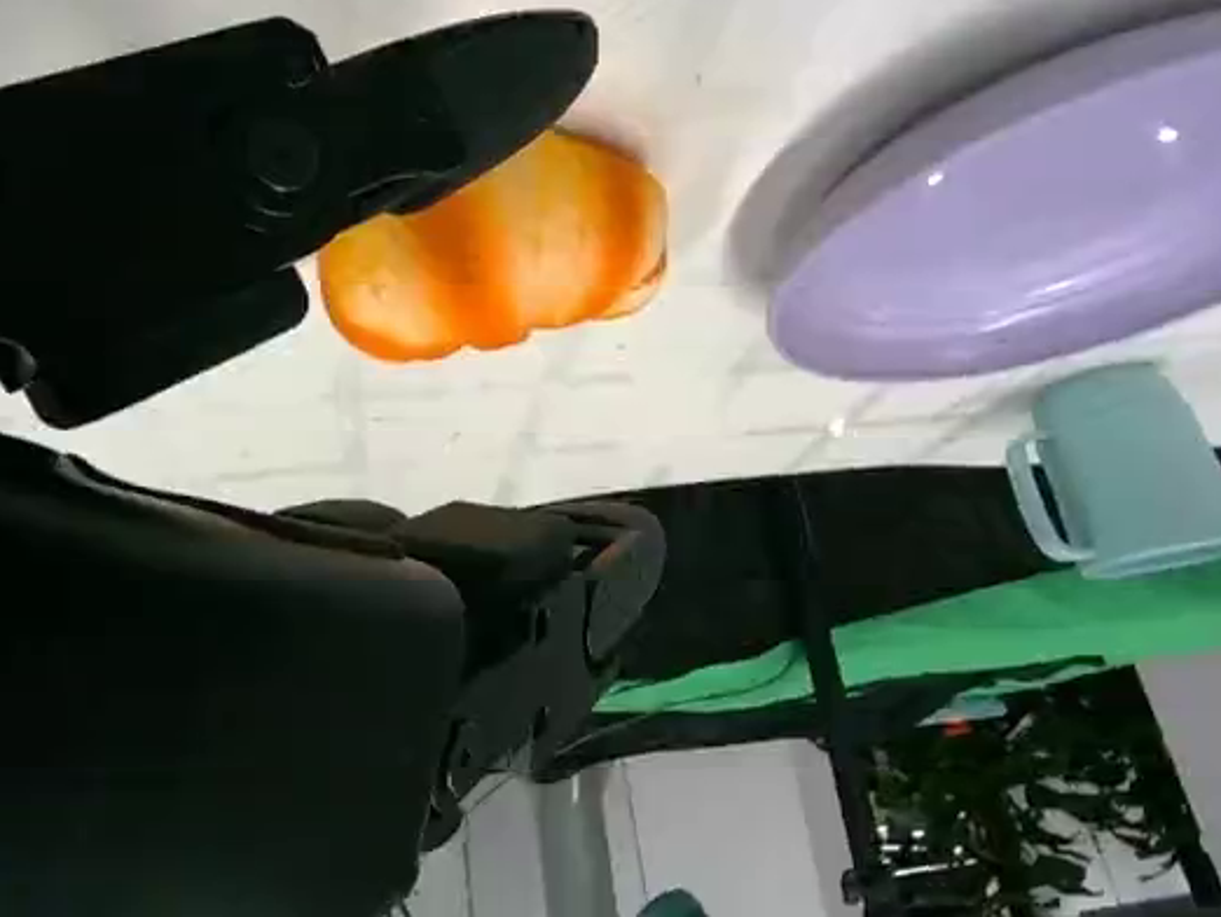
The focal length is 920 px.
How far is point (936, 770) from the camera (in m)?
3.70
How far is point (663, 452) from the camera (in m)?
0.51
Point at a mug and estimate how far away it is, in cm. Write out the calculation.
Pixel: (1126, 454)
Edge pixels: (1021, 508), (1210, 445)
Apparent size = sqrt((1210 - 1021)^2 + (508 - 445)^2) = 199 px
Physical size ≈ 9.2 cm
Distance from the camera = focal length * physical size / apparent size = 920 * 9.2 / 199 = 42.5 cm
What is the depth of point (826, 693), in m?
0.75
